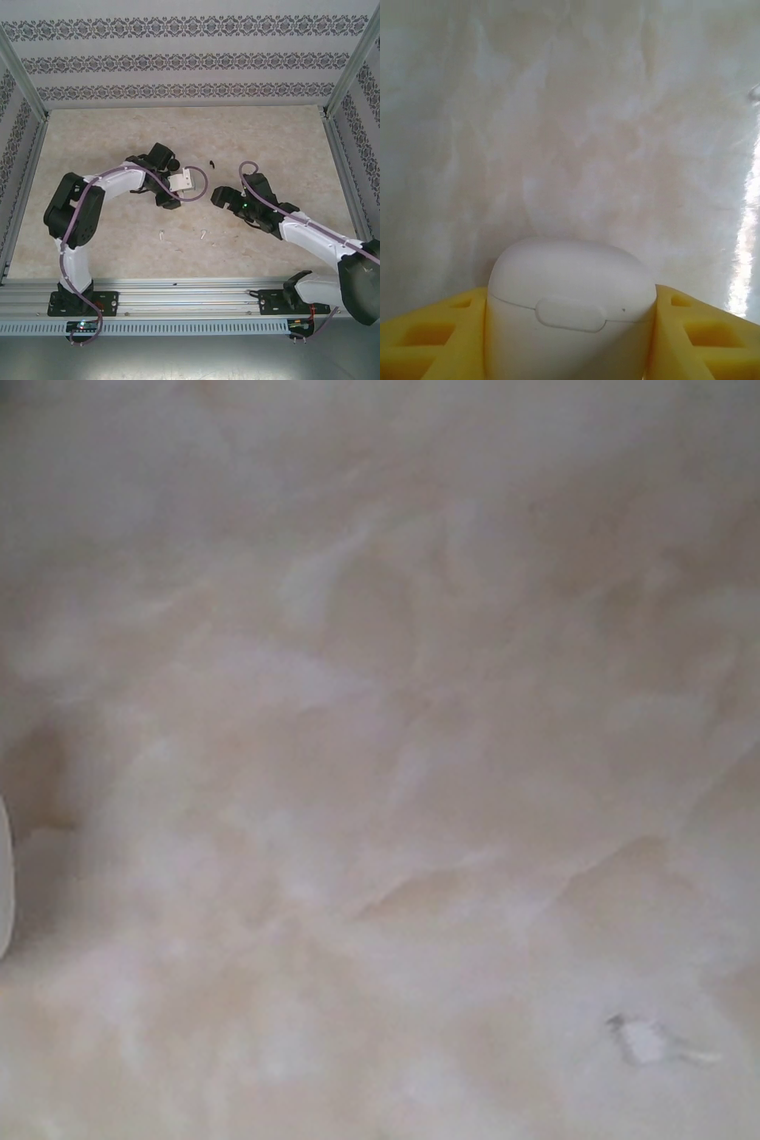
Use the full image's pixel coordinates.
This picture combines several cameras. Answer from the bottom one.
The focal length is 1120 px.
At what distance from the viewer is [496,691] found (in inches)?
7.33

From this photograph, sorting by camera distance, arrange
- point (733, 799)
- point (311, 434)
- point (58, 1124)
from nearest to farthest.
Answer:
point (733, 799) < point (311, 434) < point (58, 1124)

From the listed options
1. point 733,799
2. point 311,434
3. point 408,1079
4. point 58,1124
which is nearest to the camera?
point 733,799

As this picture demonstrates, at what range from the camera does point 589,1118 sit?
0.561 feet

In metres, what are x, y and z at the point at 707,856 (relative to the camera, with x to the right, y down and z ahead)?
(0.048, 0.014, 0.163)

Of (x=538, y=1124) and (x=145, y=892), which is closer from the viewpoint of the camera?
(x=538, y=1124)

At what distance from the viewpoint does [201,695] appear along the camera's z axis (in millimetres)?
228

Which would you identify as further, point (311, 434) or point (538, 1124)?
point (311, 434)

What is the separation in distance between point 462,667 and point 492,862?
1.33 inches

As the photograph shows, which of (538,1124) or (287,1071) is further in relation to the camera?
(287,1071)

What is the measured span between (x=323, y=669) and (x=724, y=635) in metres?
0.076

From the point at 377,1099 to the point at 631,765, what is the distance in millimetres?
75

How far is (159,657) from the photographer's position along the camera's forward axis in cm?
23.6

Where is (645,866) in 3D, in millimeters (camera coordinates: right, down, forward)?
(40, 16, 168)

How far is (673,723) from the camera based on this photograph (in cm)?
16.8

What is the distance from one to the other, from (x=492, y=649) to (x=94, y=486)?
11.4 centimetres

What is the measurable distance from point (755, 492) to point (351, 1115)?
12.5 cm

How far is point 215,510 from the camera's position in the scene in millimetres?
229

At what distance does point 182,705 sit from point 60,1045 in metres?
0.082

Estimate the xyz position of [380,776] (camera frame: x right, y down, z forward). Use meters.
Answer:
(0.000, 0.003, 0.200)

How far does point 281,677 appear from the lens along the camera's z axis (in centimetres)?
21.5

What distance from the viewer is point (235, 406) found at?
0.746 feet

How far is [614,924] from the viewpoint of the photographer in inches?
6.73
